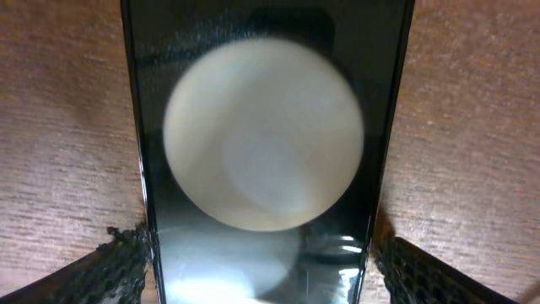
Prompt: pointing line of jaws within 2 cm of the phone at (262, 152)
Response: nope

